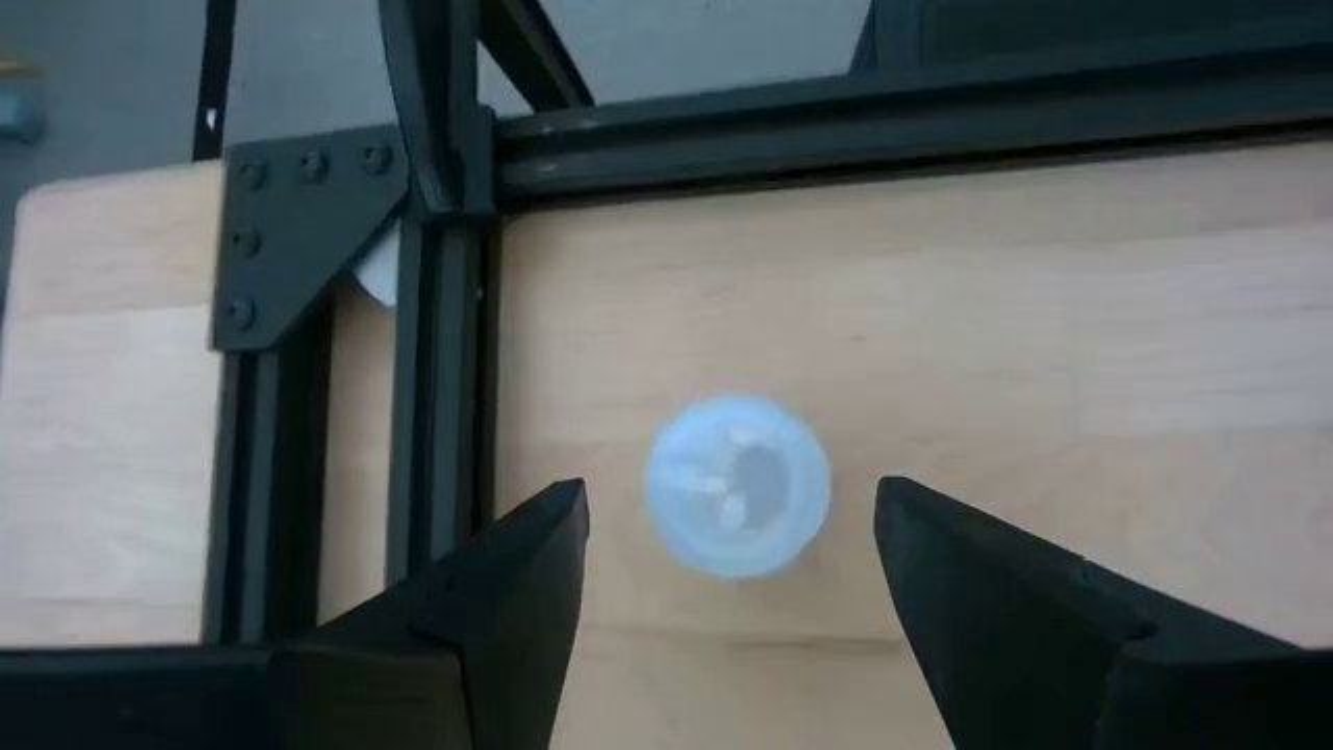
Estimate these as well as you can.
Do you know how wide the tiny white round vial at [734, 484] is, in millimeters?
About 34 mm
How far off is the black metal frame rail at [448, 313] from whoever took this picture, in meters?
About 0.180 m
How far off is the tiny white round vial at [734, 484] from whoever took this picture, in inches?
About 4.8 in
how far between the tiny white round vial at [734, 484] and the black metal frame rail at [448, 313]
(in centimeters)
About 9.9 cm
